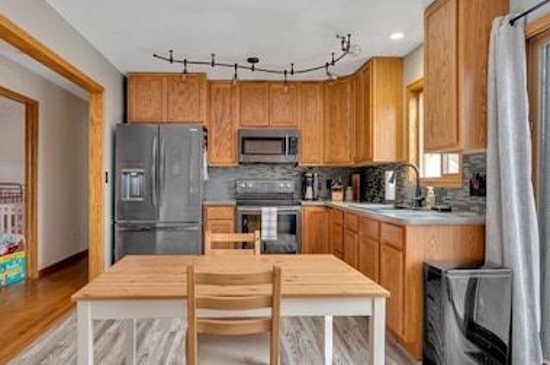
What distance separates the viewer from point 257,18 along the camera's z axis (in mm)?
3159

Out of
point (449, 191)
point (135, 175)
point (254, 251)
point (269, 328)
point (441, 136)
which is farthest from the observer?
point (135, 175)

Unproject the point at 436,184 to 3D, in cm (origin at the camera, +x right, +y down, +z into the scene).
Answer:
(137, 2, 368)

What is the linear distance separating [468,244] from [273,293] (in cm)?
184

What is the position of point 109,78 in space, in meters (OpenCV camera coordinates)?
(-1.76, -1.09, 4.27)

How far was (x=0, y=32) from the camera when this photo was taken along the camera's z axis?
91.7 inches

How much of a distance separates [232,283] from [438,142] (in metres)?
2.12

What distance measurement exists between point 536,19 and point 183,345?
3.00 m

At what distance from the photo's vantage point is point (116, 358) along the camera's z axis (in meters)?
2.62

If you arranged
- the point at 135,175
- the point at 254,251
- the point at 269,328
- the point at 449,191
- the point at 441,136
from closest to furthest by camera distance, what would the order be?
the point at 269,328 → the point at 254,251 → the point at 441,136 → the point at 449,191 → the point at 135,175

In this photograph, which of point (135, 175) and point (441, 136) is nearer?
point (441, 136)

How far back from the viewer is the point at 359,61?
4464 mm

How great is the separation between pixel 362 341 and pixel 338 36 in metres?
2.48

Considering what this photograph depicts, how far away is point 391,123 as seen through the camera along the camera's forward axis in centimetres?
436

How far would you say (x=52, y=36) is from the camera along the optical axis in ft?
9.50

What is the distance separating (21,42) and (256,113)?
9.44ft

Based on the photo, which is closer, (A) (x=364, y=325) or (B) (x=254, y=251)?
(B) (x=254, y=251)

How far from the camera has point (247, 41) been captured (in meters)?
3.69

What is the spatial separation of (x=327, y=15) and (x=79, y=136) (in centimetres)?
425

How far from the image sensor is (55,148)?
5083 mm

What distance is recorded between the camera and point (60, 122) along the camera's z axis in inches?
205

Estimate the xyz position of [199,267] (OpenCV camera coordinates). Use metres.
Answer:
(-0.38, 0.43, 2.04)

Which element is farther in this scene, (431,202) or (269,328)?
(431,202)
